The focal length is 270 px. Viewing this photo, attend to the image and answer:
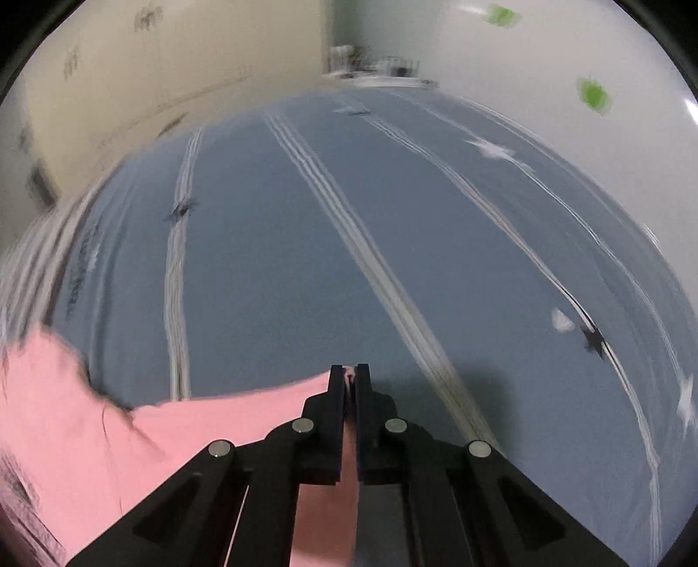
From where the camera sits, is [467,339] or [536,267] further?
[536,267]

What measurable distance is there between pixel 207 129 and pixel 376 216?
43.4 centimetres

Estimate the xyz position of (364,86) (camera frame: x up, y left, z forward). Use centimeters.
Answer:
(55.1, -3.9, 52.2)

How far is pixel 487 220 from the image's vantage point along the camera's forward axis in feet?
0.763

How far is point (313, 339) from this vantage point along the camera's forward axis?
166 mm

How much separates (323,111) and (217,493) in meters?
0.524

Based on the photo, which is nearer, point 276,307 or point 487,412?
point 487,412

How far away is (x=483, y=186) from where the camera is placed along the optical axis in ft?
0.880

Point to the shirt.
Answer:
(44, 428)

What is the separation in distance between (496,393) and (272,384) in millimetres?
139

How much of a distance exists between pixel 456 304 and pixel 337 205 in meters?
0.138

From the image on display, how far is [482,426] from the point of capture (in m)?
0.135

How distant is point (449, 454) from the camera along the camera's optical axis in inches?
2.61

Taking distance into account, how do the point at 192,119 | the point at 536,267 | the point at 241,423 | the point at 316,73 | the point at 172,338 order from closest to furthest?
the point at 241,423
the point at 172,338
the point at 536,267
the point at 192,119
the point at 316,73

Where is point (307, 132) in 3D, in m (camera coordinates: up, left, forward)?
(0.252, 0.062, 0.338)

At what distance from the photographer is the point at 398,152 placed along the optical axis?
302 millimetres

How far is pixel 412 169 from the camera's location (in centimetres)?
27.8

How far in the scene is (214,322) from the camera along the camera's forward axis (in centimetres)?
17.2
